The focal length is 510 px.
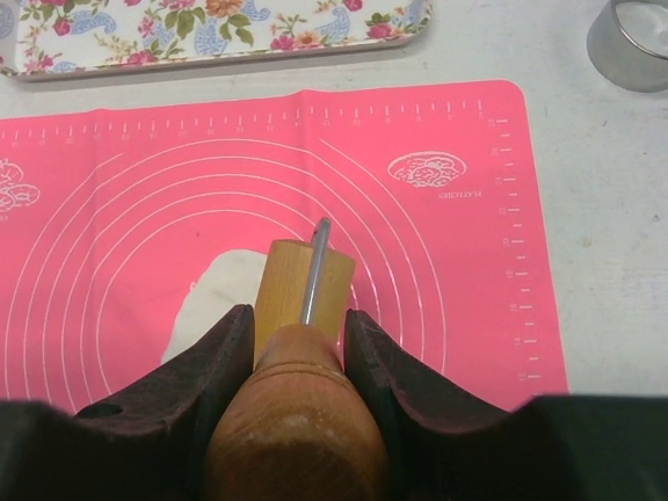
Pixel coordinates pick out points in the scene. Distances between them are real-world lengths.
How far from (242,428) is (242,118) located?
0.912 ft

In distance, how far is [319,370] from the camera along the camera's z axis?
0.094 m

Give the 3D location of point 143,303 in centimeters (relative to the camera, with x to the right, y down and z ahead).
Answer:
(-11.6, 3.2, 29.9)

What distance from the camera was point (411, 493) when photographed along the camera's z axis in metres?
0.066

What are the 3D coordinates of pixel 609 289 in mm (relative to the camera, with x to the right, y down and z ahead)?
(157, 22, 293)

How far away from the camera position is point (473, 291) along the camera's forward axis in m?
0.295

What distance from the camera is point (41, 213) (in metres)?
0.315

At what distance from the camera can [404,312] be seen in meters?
0.293

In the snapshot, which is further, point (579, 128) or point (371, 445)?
point (579, 128)

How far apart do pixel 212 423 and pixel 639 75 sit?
0.329m

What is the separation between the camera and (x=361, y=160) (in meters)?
0.316

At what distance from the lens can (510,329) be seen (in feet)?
0.949

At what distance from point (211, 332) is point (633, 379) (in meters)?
0.258

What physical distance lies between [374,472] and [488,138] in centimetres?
27.7

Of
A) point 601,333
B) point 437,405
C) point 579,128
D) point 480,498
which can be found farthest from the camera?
point 579,128

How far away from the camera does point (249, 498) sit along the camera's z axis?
0.240 feet

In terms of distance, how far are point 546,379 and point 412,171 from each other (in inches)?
5.60

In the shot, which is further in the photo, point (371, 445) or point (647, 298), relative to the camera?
point (647, 298)

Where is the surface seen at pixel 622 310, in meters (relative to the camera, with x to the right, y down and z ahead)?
(0.162, 0.034, 0.290)

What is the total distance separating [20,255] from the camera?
309 mm

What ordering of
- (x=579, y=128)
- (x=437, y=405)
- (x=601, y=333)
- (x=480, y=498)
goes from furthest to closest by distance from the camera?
1. (x=579, y=128)
2. (x=601, y=333)
3. (x=437, y=405)
4. (x=480, y=498)

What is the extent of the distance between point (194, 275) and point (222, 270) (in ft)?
0.058

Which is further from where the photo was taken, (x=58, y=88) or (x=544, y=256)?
(x=58, y=88)
